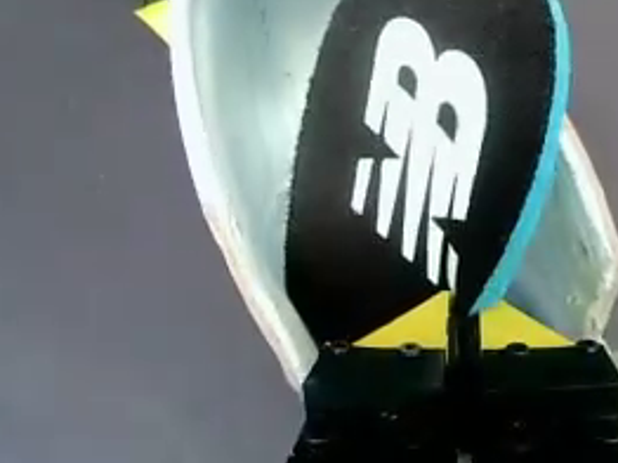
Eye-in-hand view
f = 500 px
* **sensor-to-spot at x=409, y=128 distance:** 10.6 cm
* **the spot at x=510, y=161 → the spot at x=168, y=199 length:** 15.5 cm
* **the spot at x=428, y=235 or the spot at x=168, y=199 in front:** The spot at x=428, y=235
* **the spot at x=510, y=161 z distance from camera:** 9.2 cm
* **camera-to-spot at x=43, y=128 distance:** 21.0 cm
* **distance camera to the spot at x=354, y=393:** 8.6 cm
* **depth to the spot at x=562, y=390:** 7.5 cm
